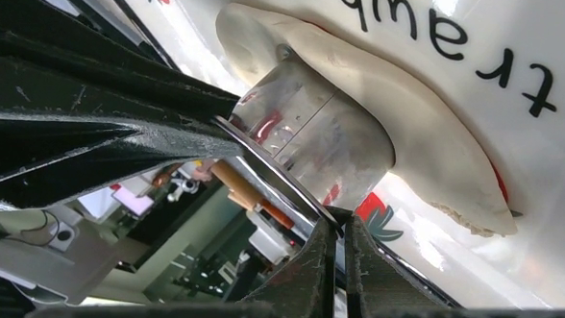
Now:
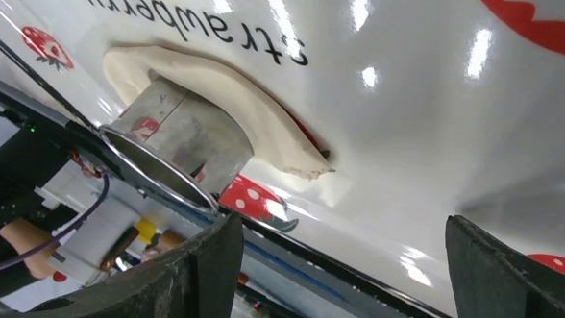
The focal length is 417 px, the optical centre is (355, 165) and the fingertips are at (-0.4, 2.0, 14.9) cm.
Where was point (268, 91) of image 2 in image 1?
[473, 129]
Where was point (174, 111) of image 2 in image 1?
[315, 117]
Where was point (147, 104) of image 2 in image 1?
[282, 99]
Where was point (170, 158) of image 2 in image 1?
[298, 176]
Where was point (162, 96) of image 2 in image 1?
[298, 85]
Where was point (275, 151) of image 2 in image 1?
[430, 180]
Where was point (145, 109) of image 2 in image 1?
[279, 106]
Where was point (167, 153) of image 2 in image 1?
[296, 169]
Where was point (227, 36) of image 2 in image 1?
[454, 52]
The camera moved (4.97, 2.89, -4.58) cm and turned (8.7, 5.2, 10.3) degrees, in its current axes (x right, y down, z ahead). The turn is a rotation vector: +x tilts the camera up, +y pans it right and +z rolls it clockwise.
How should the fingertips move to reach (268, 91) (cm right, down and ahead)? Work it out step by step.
In image 1: (473, 129)
Lens distortion: small
With the camera's turn undone = (473, 129) rotated by (-8.7, -5.2, -10.3) degrees = (430, 176)
Parallax in x = 430 - 268 = 162 px
Pixels from centre = 430 - 355 = 75 px
Depth = (focal length * move right - pixels from centre * move ahead) / parallax = (417 * 4.97 - 75 * (-4.58)) / 162 = (2072.49 - (-343.5)) / 162 = 2415.99 / 162 = 14.9 cm
Right of the camera = (x - centre x) * depth / focal length = (268 - 355) * 14.9 / 417 = -3.1 cm
Down from the camera = (y - centre y) * depth / focal length = (91 - 165) * 14.9 / 417 = -2.6 cm
Offset = (right, down, depth) - fingertips = (-3.1, -2.6, 14.9) - (-0.4, 2.0, 14.9) = (-2.7, -4.6, 0.0) cm
Between the fingers? no
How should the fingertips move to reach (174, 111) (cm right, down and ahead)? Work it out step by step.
In image 1: (315, 117)
Lens distortion: small
With the camera's turn undone = (315, 117) rotated by (-8.7, -5.2, -10.3) degrees = (274, 191)
Parallax in x = 274 - 174 = 100 px
Pixels from centre = 274 - 355 = -81 px
Depth = (focal length * move right - pixels from centre * move ahead) / parallax = (417 * 4.97 - (-81) * (-4.58)) / 100 = (2072.49 - 370.98) / 100 = 1701.51 / 100 = 17.0 cm
Right of the camera = (x - centre x) * depth / focal length = (174 - 355) * 17.0 / 417 = -7.4 cm
Down from the camera = (y - centre y) * depth / focal length = (111 - 165) * 17.0 / 417 = -2.2 cm
Offset = (right, down, depth) - fingertips = (-7.4, -2.2, 17.0) - (-0.4, 2.0, 14.9) = (-7.0, -4.2, 2.1) cm
Between the fingers? no
